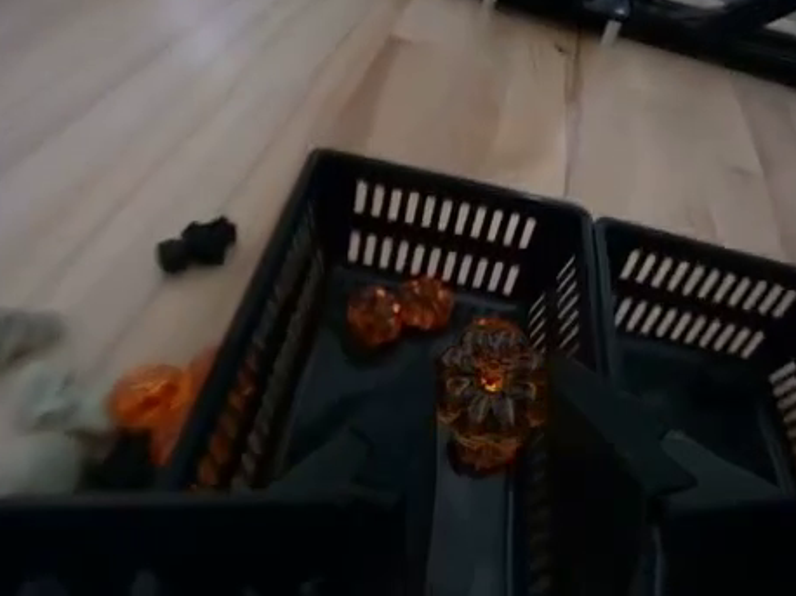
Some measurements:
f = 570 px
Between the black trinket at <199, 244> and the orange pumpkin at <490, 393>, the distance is 178 mm.
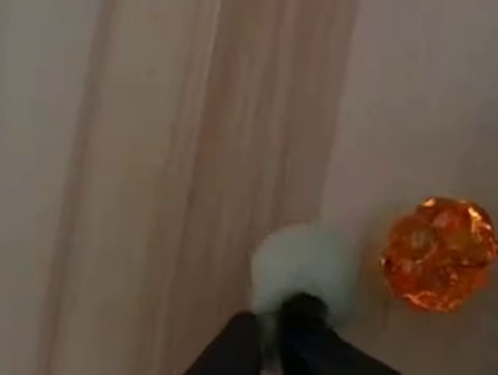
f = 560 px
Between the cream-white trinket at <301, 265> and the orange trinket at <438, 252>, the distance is 26 mm.
